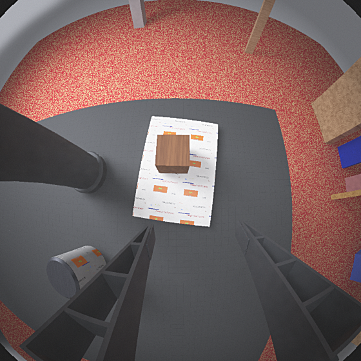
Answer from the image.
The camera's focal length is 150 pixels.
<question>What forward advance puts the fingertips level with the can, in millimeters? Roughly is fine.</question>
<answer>7 mm</answer>
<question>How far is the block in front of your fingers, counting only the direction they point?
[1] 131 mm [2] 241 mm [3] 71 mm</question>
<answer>[1] 131 mm</answer>
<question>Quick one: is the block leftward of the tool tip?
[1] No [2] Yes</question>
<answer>[2] Yes</answer>
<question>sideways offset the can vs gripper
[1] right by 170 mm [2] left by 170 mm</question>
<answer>[2] left by 170 mm</answer>
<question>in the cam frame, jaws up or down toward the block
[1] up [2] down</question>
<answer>[1] up</answer>
